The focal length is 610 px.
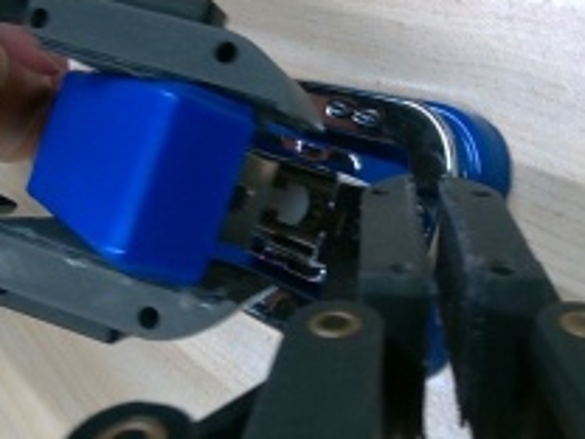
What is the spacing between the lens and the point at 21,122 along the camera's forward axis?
149mm

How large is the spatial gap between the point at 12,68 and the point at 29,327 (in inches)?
4.45

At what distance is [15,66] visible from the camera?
5.59 inches

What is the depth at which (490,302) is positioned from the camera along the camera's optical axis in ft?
0.214

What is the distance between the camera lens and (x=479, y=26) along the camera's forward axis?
0.420 feet

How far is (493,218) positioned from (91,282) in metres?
0.052

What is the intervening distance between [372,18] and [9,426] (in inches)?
7.12

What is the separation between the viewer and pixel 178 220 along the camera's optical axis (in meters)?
0.071

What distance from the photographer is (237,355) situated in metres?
0.158

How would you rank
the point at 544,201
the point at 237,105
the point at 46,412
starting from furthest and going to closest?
1. the point at 46,412
2. the point at 544,201
3. the point at 237,105

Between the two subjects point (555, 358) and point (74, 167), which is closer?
point (555, 358)

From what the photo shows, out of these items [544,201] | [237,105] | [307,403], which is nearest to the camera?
[307,403]

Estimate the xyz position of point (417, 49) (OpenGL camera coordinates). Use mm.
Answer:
(29, 40, -138)

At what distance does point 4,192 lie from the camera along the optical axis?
25.7cm

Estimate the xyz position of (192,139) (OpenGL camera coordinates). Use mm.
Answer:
(-11, 9, -70)

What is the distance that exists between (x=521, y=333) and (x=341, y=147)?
0.218ft

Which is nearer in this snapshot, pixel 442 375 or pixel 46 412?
pixel 442 375

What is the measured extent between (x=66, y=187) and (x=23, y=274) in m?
0.012

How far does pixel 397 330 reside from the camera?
68 mm

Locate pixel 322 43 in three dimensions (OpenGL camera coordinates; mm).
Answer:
(8, 46, -159)

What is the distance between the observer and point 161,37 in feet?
0.250

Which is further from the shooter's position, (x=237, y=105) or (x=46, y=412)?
(x=46, y=412)
